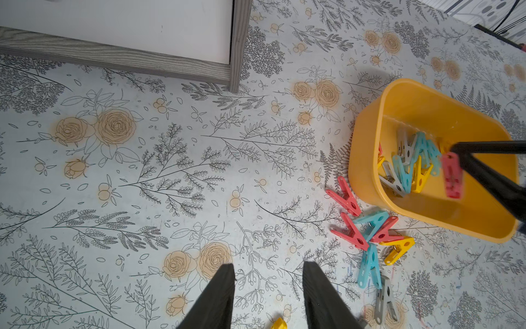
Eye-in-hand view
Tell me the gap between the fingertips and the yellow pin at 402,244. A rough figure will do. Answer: 26 cm
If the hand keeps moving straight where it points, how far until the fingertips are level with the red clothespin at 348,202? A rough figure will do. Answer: 14 cm
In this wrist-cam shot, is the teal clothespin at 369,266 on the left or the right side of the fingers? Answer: Right
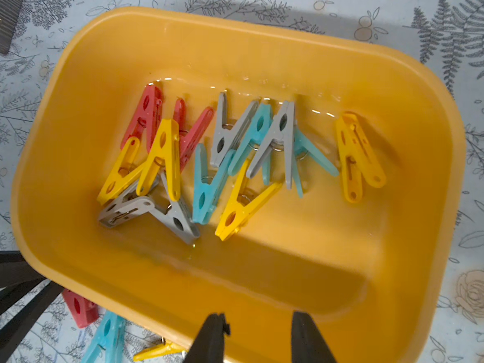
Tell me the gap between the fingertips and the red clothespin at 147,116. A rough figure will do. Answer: 18 cm
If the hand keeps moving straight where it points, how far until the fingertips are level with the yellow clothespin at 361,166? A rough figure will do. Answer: 10 cm
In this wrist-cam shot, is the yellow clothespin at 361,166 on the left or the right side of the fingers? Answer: Right
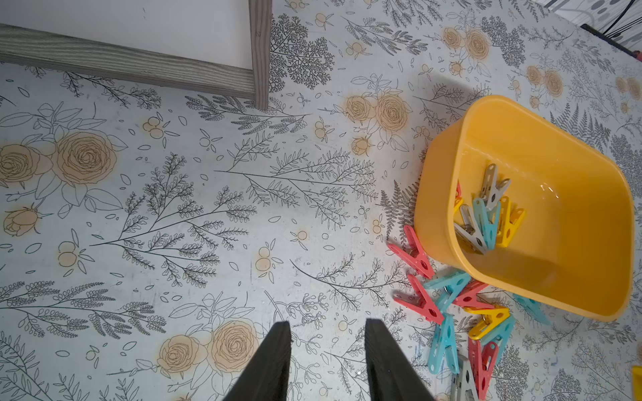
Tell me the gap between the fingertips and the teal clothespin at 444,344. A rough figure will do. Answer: 20 cm
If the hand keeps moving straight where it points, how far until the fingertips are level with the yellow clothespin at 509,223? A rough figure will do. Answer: 16 cm
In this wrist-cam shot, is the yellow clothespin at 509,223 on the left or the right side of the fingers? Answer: Right
